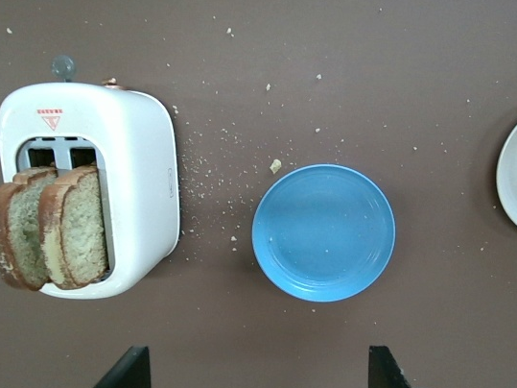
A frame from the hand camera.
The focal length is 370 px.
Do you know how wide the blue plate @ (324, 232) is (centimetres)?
19.7 centimetres

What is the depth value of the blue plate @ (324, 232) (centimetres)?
53.4 centimetres

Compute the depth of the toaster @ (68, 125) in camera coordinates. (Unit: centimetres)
35.1 centimetres

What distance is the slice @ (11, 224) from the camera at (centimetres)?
31.0 centimetres

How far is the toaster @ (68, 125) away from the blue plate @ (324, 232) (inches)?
13.4 inches

